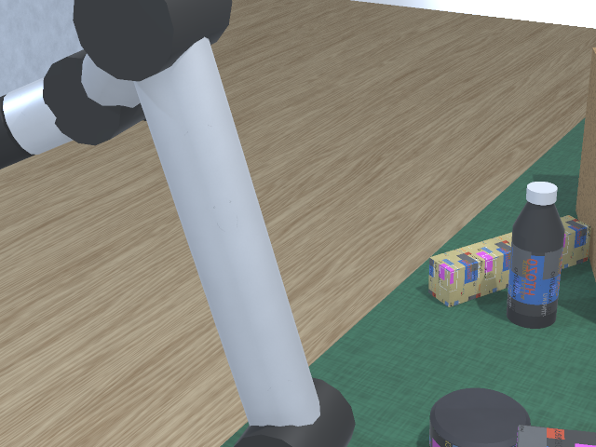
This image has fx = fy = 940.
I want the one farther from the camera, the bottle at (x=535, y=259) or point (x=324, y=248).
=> That would be point (x=324, y=248).
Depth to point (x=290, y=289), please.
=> That's 264.6 cm.
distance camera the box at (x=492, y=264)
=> 103.0 cm from the camera.
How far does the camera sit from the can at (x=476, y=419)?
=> It's about 78.9 cm away.
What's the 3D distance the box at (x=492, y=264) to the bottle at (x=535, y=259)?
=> Looks like 9.1 cm.
